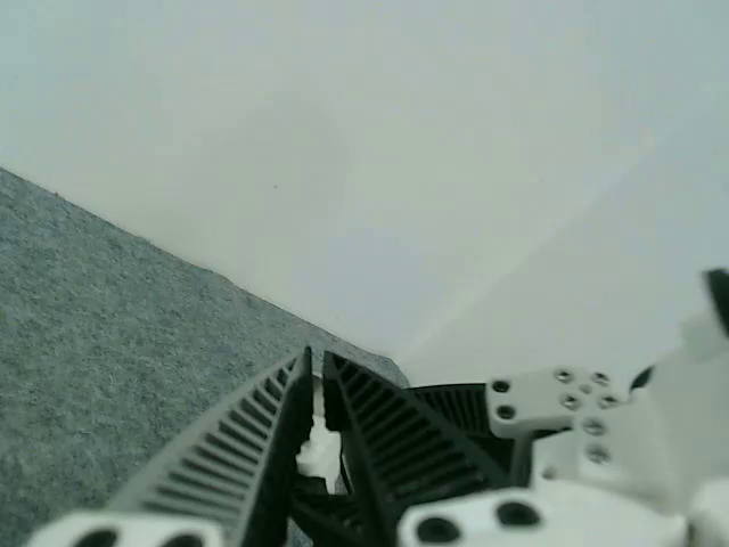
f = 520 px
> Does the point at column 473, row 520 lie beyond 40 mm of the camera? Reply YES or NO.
YES
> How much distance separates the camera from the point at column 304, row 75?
Estimated at 44.2 cm.
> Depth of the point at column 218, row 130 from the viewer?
Approximately 45.2 cm.
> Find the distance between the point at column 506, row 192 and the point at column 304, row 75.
approx 27.7 cm
